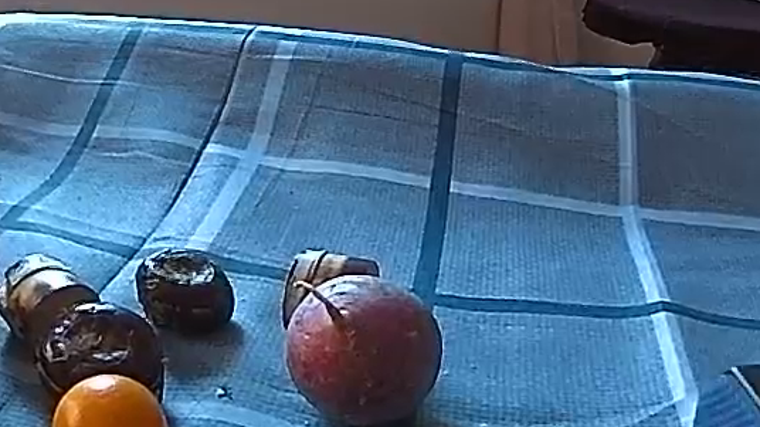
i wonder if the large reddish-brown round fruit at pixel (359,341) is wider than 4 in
no

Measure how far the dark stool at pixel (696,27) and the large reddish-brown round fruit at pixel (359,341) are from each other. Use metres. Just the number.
1.912

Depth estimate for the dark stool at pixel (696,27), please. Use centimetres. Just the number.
194.8

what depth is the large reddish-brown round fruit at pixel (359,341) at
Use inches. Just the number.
10.4

